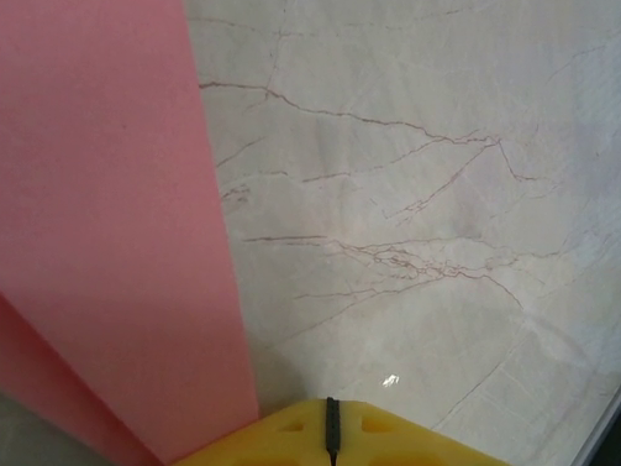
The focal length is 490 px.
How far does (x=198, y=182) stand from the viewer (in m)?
0.071

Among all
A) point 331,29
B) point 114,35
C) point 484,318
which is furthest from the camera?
point 484,318

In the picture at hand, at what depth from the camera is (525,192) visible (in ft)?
0.478

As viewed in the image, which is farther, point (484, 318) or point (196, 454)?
point (484, 318)

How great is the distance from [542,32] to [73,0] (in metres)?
0.129

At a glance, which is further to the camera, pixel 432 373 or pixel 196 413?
pixel 432 373

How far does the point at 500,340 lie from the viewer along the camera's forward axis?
0.148 meters

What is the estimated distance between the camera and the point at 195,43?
0.069 m

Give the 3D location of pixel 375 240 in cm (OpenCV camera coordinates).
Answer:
(1.4, 0.2, 10.1)

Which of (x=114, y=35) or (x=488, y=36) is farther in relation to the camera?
(x=488, y=36)

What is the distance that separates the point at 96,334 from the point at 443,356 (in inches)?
3.58

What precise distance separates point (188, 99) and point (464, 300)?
0.093 meters

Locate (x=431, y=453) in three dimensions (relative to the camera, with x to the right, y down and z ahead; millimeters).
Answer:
(17, 32, 68)

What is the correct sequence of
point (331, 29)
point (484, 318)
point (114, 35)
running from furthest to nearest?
point (484, 318)
point (331, 29)
point (114, 35)

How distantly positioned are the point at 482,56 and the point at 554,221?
2.87 inches

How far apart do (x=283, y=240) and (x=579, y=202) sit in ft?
0.464

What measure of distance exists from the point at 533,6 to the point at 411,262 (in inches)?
3.27

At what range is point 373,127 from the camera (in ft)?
0.315

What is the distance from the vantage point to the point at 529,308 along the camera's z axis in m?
0.159

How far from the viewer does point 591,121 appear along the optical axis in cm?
17.5

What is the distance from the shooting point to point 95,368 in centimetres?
6.5

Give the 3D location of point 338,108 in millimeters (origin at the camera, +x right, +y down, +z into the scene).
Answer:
(5, -23, 89)

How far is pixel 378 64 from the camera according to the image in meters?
0.095
